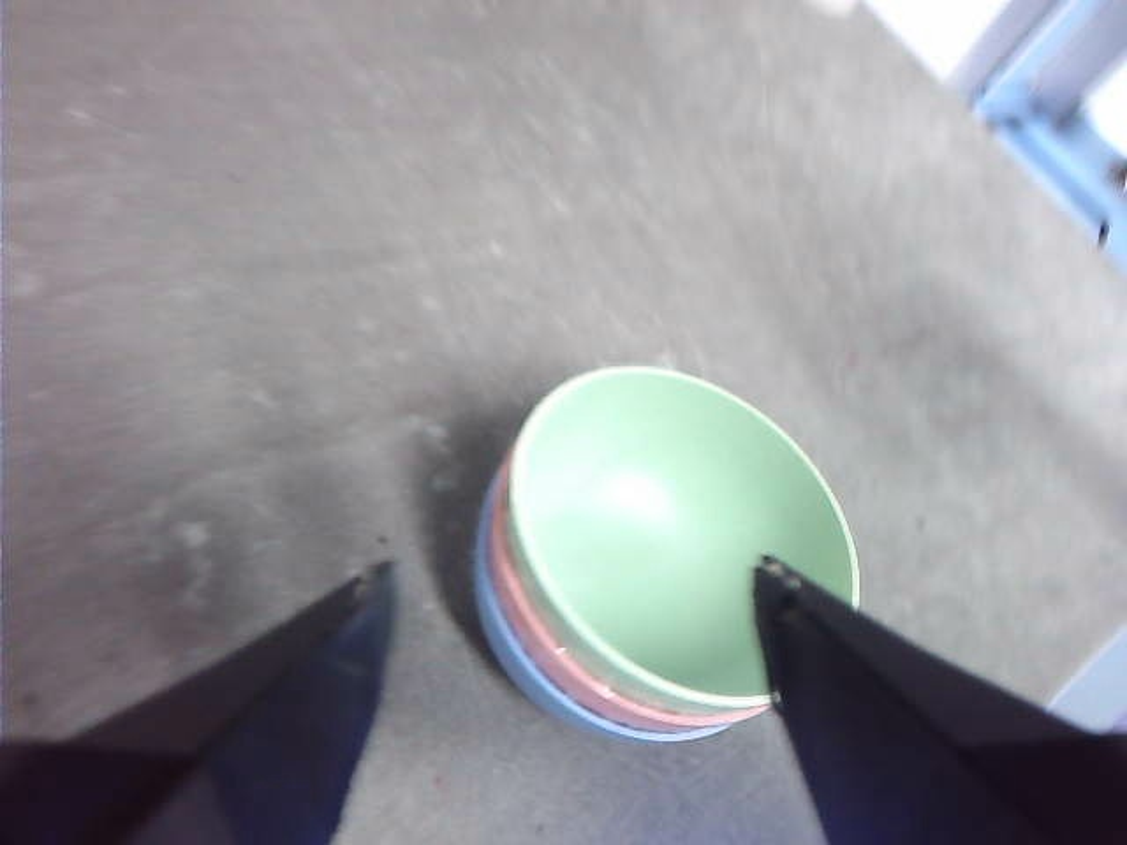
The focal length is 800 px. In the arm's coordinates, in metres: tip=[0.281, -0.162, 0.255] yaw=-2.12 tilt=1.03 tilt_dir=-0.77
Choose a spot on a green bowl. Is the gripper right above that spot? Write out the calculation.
Green bowl: pixel (655, 484)
Where the gripper would land: (371, 840)
Offset right in the picture ≈ 0.112 m
Offset up in the picture ≈ 0.159 m
Picture right, in the arm's axes = (cos(yaw), sin(yaw)) = (cos(-2.12), sin(-2.12)) = (-0.522, -0.853)
Picture up, in the arm's axes = (-sin(yaw), cos(yaw)) = (0.853, -0.522)
Move = offset right × picture right + offset up × picture up = 0.112 × (-0.522, -0.853) + 0.159 × (0.853, -0.522) = (0.077, -0.179) m
Goal = tip + move = (0.281, -0.162) + (0.077, -0.179) = (0.358, -0.341) m
Length of the move = √(0.077² + (-0.179)²) = 0.195 m
Lined up (within 0.02 m)? 0.195 ≥ 0.02, so no
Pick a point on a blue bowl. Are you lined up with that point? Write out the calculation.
Blue bowl: pixel (515, 661)
Where the gripper would land: (371, 840)
Offset right in the picture ≈ 0.038 m
Offset up in the picture ≈ 0.055 m
Picture right, in the arm's axes = (cos(yaw), sin(yaw)) = (cos(-2.12), sin(-2.12)) = (-0.522, -0.853)
Picture up, in the arm's axes = (-sin(yaw), cos(yaw)) = (0.853, -0.522)
Move = offset right × picture right + offset up × picture up = 0.038 × (-0.522, -0.853) + 0.055 × (0.853, -0.522) = (0.027, -0.061) m
Goal = tip + move = (0.281, -0.162) + (0.027, -0.061) = (0.308, -0.223) m
Length of the move = √(0.027² + (-0.061)²) = 0.067 m
Lined up (within 0.02 m)? 0.067 ≥ 0.02, so no
